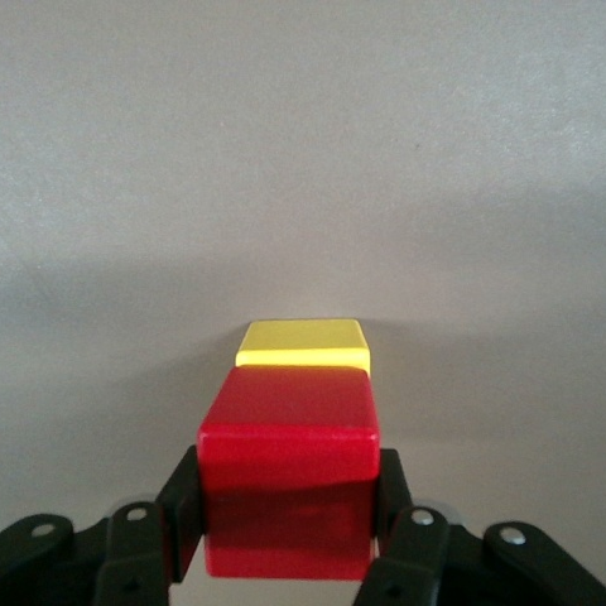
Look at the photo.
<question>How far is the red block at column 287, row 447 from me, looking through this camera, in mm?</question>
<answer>About 133 mm from the camera.</answer>
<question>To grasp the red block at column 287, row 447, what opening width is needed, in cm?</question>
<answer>About 4.9 cm across.</answer>
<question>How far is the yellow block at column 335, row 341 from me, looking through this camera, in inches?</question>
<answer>I'd say 7.6 in.</answer>
